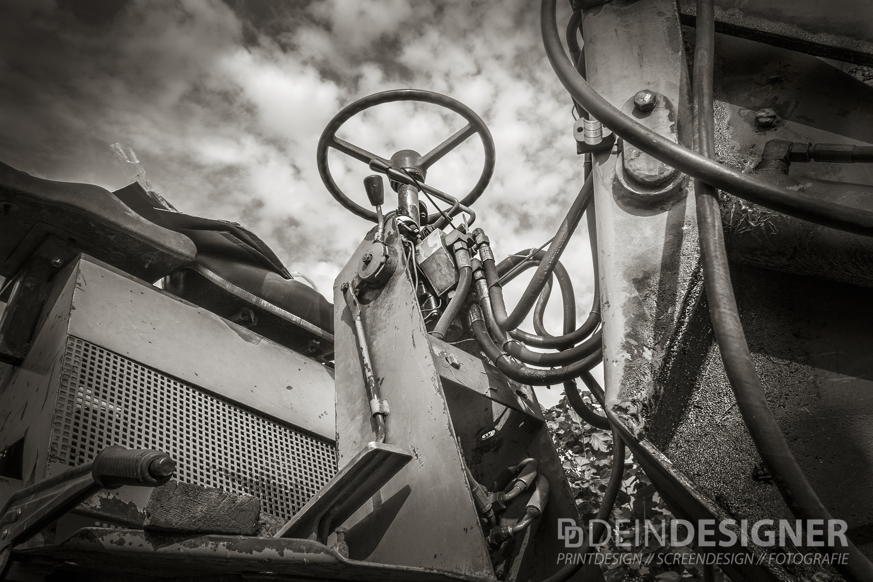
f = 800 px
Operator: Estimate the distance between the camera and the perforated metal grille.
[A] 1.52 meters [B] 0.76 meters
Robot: A
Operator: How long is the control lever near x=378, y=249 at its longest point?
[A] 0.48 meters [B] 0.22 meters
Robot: B
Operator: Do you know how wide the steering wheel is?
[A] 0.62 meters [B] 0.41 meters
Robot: B
